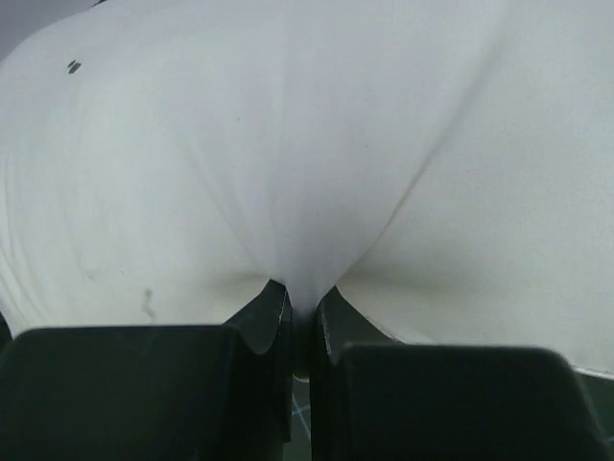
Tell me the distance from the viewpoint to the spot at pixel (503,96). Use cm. roughly 17.1 centimetres
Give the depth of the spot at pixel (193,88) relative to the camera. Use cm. roughly 17.2 centimetres
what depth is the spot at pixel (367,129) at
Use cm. roughly 16.5 centimetres
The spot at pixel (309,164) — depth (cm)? roughly 16.1 centimetres
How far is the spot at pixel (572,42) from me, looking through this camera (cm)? roughly 16.7 centimetres
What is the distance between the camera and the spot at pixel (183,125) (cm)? roughly 17.3 centimetres
